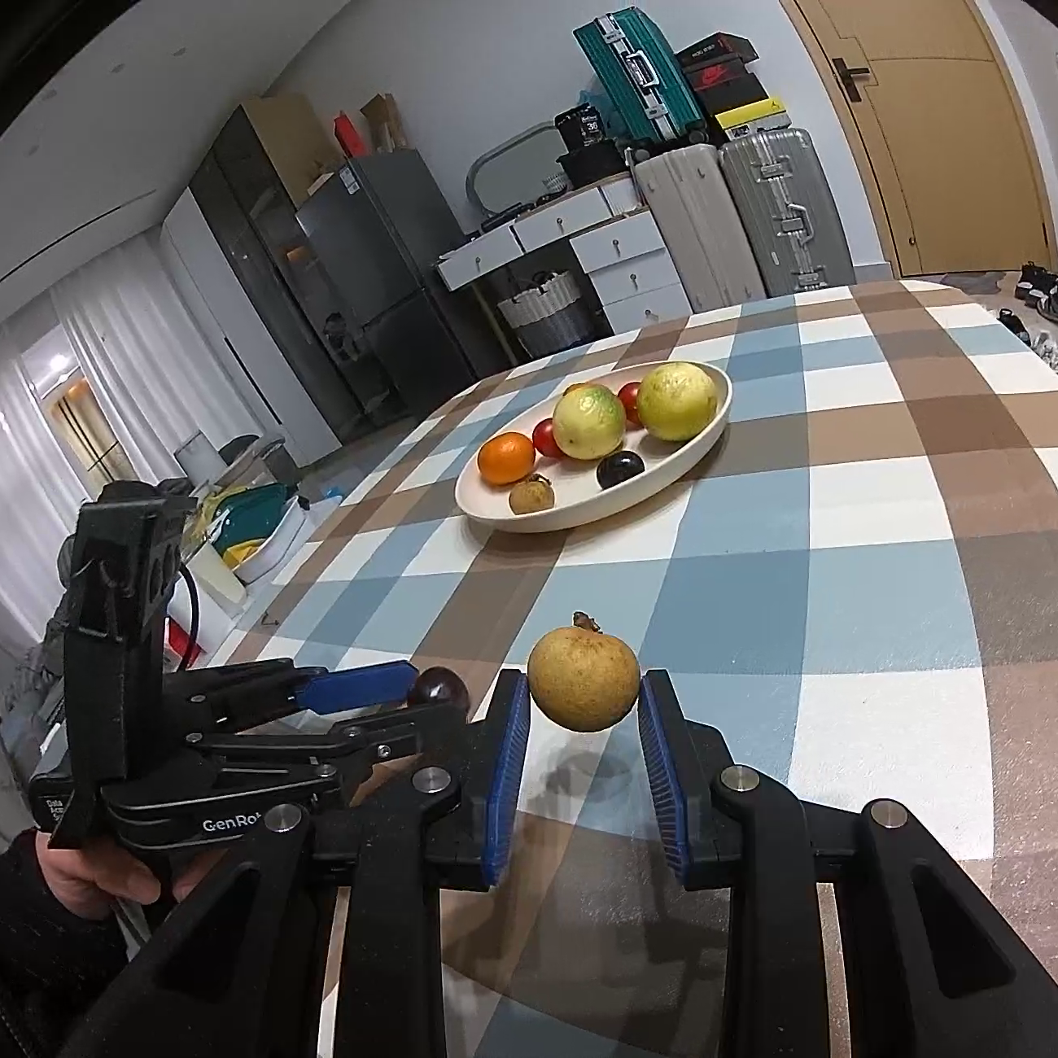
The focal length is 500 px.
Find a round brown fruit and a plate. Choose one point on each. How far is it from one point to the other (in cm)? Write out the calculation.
Round brown fruit: at (583, 680), depth ≈ 11.6 cm
Plate: at (559, 518), depth ≈ 25.9 cm
Offset in the image plane ≈ 5.3 cm
Depth offset = 25.9 − 11.6 = 14.3 cm
Total distance = √(offset in the image plane² + depth offset²) = √(5.3² + 14.3²) = 15.3 cm
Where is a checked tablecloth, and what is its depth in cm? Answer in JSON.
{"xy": [885, 505], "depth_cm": 19.6}
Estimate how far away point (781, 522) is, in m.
0.218
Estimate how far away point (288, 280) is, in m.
2.189
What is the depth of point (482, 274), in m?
1.843
